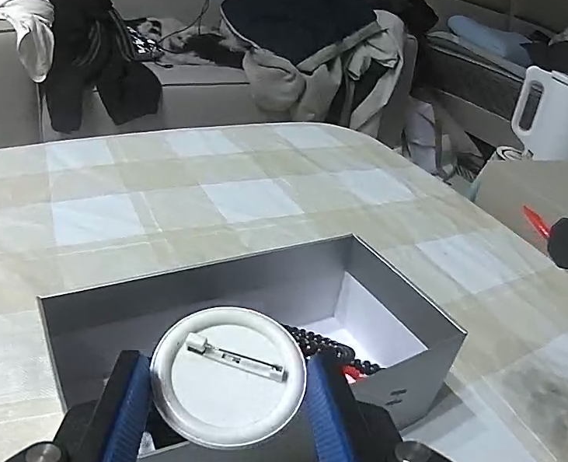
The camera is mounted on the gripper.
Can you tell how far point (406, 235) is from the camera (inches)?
16.8 in.
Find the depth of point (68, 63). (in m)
1.005 m.
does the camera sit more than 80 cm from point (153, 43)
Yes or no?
Yes.
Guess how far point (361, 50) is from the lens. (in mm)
1347 mm.
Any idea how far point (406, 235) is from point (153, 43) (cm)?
110.6 cm.
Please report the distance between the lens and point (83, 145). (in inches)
20.0 in.
